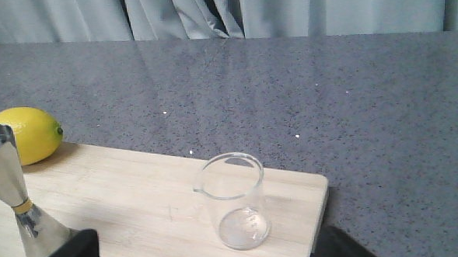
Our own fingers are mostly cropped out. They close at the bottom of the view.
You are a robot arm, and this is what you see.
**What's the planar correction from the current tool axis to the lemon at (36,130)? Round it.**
Move 18 centimetres to the left and 5 centimetres down.

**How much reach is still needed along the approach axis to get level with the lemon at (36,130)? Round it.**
29 centimetres forward.

